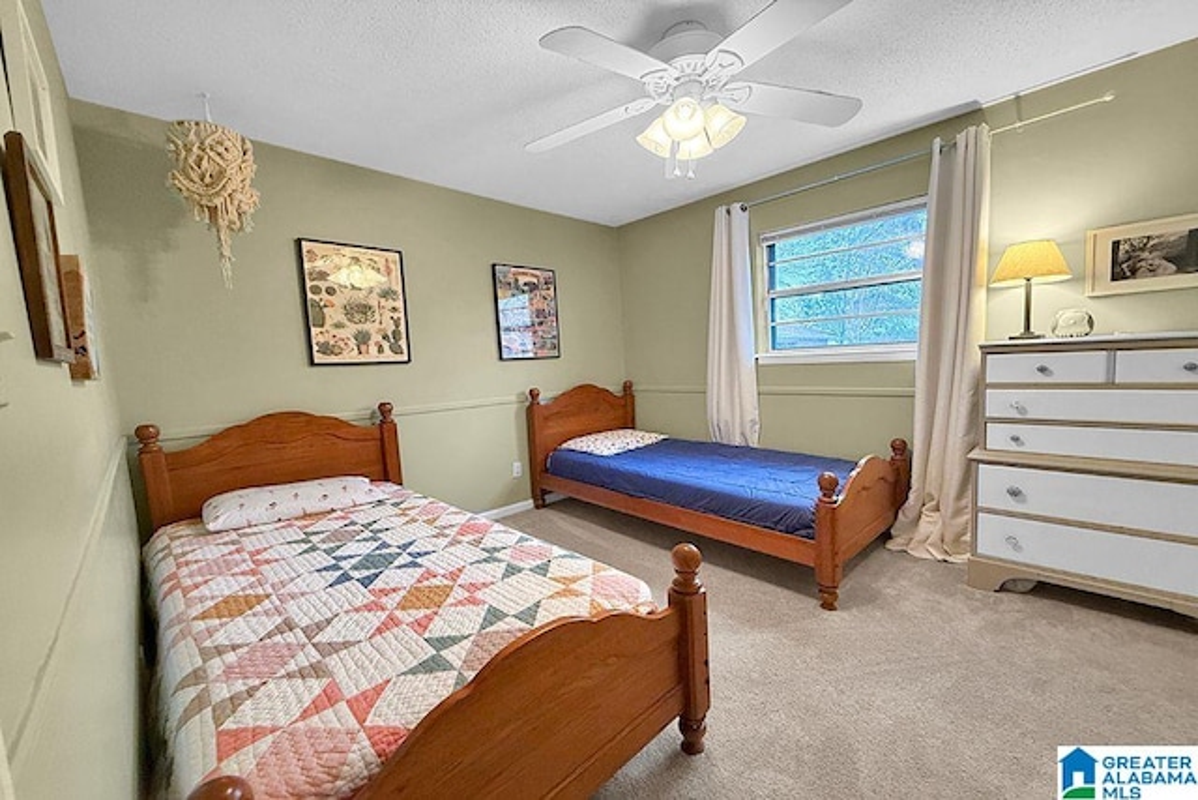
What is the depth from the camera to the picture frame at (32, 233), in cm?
77.0
